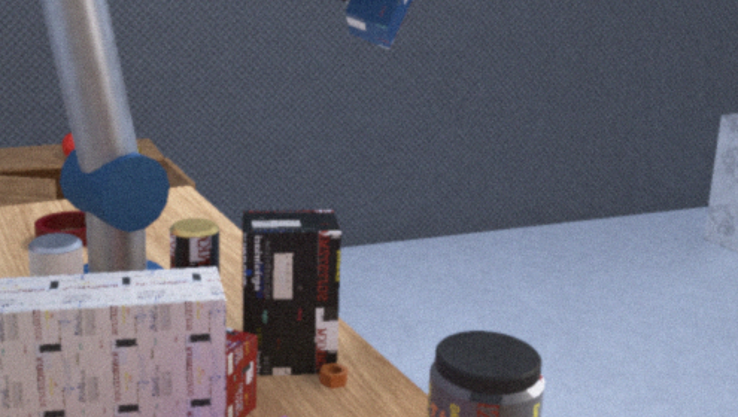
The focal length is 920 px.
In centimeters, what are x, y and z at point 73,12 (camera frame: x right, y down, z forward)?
(-30.7, -20.4, 93.2)

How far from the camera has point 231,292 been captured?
3.734 feet

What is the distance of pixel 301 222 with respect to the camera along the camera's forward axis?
92.5 cm

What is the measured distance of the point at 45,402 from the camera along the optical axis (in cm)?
63.4

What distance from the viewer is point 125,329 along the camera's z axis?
2.074ft

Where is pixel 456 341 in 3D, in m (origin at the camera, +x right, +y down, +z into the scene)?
(0.070, 0.106, 0.749)

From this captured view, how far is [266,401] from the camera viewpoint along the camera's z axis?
0.896 m

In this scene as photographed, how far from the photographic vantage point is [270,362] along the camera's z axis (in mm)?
939

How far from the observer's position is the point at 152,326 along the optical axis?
2.088 ft

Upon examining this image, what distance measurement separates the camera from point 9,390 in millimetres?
624

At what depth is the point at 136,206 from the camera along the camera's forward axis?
1.026m
